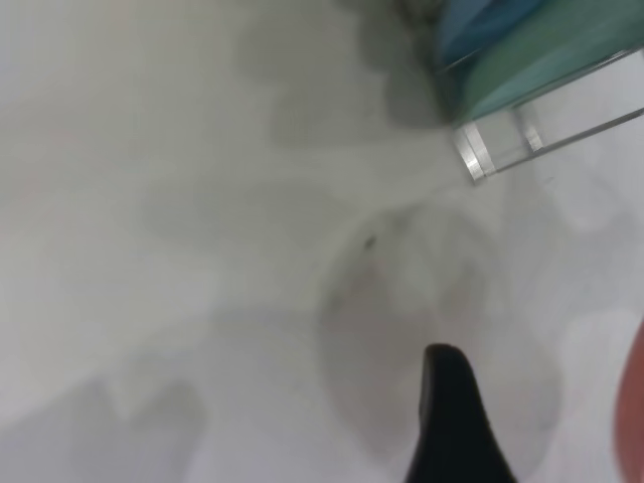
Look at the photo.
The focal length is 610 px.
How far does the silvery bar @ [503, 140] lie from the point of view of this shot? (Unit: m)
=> Somewhere near 0.424 metres.
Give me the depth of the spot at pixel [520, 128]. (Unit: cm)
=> 44.3 centimetres, roughly.
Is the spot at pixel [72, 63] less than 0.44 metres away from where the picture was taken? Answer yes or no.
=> yes
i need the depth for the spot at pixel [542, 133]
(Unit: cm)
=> Maybe 46.2 centimetres.
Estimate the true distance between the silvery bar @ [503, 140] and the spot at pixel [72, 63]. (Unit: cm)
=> roughly 28.7 centimetres
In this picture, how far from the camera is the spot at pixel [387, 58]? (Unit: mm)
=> Close to 361 millimetres.
